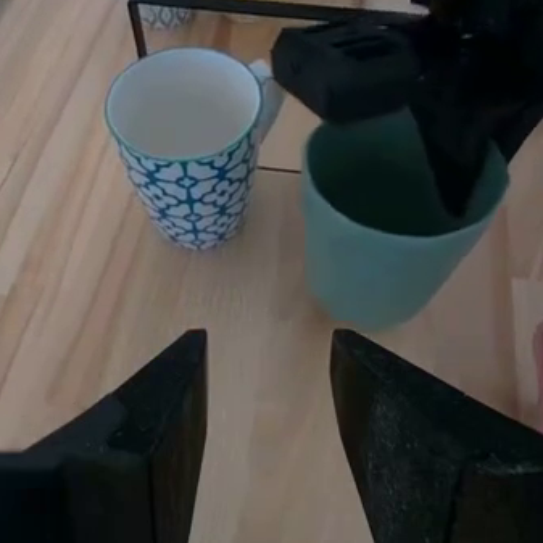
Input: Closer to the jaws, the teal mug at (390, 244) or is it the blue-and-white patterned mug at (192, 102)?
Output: The teal mug is closer.
